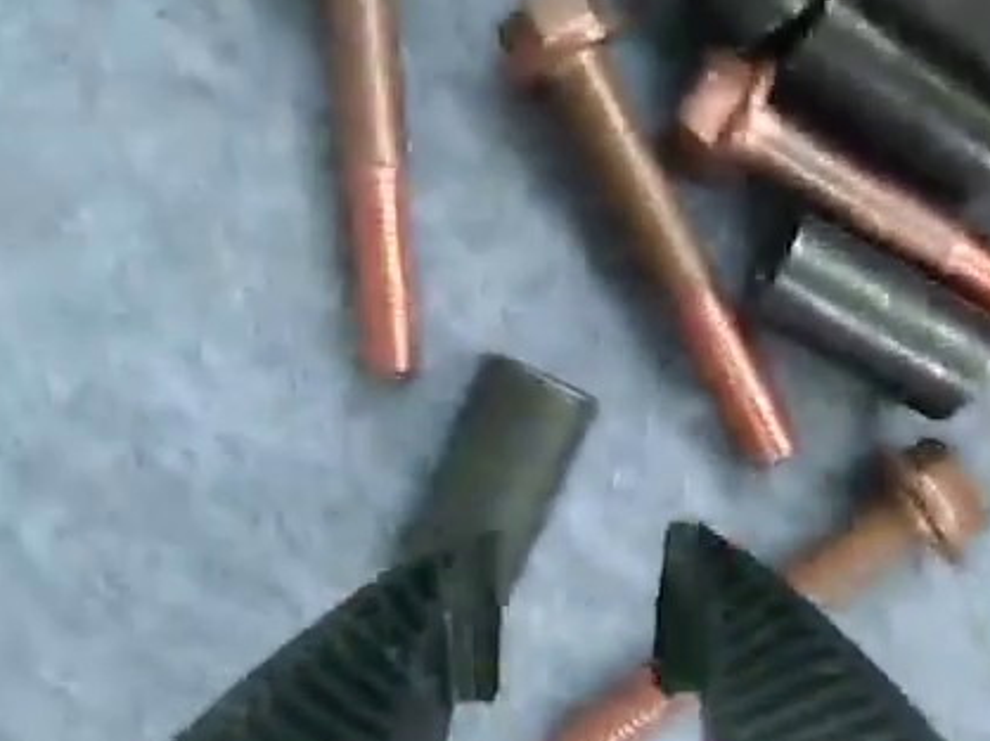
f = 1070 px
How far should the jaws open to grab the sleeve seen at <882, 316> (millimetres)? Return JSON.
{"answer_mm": 16}
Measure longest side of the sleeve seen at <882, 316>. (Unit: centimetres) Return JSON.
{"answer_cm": 3.8}
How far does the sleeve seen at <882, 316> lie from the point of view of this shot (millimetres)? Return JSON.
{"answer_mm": 151}
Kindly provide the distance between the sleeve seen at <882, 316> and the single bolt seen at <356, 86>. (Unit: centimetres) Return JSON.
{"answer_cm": 8.0}
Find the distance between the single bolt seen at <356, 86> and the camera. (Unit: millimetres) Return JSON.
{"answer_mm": 149}
